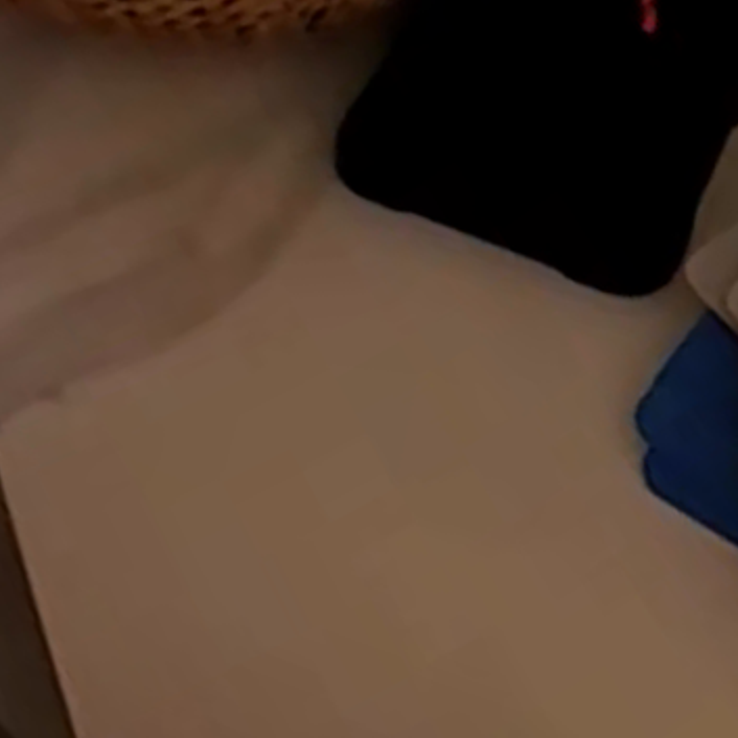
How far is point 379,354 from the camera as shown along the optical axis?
490 mm

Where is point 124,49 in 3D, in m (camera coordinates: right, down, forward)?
(-0.083, -0.108, 0.506)

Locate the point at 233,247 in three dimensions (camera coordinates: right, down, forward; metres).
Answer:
(-0.045, -0.041, 0.507)

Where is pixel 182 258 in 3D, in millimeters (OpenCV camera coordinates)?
(-61, -37, 498)

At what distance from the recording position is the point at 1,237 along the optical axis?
1.649 feet

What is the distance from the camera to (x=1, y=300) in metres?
0.49

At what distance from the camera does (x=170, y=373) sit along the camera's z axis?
18.70 inches

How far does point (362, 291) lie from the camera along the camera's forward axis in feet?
1.60

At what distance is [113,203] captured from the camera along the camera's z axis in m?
0.51

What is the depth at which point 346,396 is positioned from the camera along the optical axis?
49.1 cm

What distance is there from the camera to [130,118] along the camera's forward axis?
52.4 centimetres

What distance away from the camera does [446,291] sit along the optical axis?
49.2 centimetres
